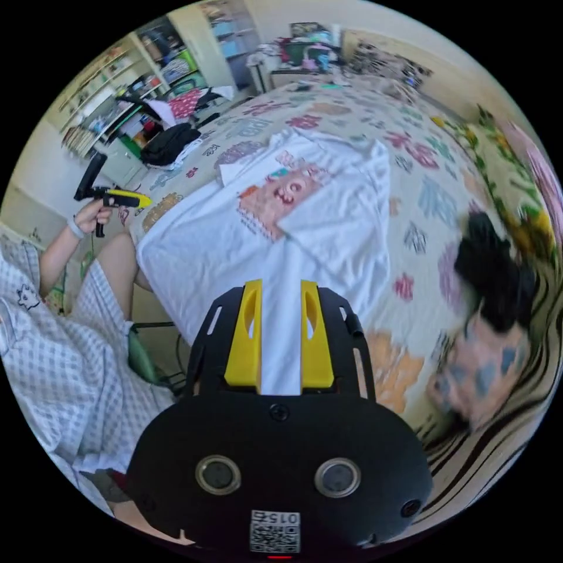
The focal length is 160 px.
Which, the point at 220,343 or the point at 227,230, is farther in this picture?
the point at 227,230

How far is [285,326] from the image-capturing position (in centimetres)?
27.8

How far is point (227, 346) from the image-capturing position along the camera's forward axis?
0.236ft

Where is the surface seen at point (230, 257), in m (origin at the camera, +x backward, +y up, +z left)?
(-0.331, 0.061, 0.100)

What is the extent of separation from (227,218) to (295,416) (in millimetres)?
390

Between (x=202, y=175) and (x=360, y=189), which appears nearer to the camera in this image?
(x=360, y=189)

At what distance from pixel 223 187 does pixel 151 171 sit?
57.3 centimetres

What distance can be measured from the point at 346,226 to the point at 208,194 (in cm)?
36.3

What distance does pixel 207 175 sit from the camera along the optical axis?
41.3cm

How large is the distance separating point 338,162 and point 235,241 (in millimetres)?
327

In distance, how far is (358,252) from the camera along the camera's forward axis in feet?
0.93

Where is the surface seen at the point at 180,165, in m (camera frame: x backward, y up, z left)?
(-0.475, 0.480, 0.389)

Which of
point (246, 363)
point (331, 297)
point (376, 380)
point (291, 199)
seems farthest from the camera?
point (291, 199)

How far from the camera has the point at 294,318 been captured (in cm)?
27.9

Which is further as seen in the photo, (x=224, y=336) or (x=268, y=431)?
(x=224, y=336)

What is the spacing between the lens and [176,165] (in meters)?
0.47

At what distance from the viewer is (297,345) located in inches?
10.53

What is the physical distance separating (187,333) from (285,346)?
227mm

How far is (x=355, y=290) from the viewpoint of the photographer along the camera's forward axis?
0.27 m

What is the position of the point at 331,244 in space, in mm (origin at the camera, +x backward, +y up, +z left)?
(-295, 79, -97)

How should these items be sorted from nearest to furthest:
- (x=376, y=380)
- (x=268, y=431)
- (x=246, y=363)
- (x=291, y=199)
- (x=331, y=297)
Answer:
(x=268, y=431) → (x=246, y=363) → (x=331, y=297) → (x=376, y=380) → (x=291, y=199)

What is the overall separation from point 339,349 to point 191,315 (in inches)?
13.48

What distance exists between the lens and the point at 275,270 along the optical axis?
305 mm
